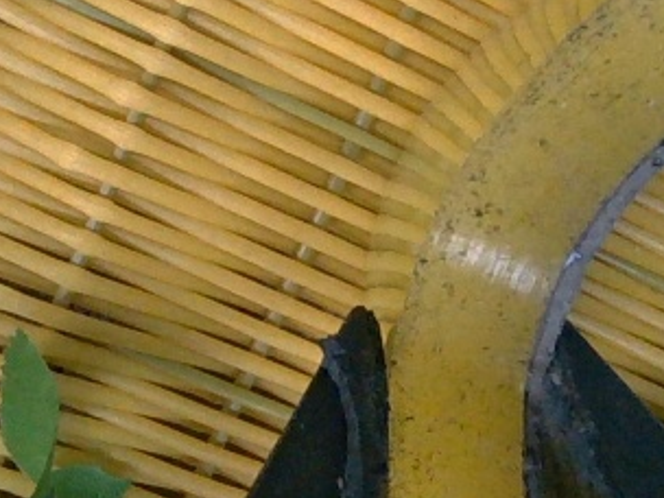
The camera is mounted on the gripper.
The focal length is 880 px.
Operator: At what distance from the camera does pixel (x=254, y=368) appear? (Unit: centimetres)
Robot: Roughly 14.1 cm
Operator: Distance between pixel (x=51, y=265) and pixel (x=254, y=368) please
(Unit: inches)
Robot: Roughly 1.4 in
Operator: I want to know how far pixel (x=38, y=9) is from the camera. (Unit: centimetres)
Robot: Roughly 12.6 cm
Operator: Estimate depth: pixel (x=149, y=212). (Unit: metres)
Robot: Roughly 0.135 m
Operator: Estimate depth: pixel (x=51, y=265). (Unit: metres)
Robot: Roughly 0.134 m
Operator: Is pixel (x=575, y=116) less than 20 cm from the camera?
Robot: Yep
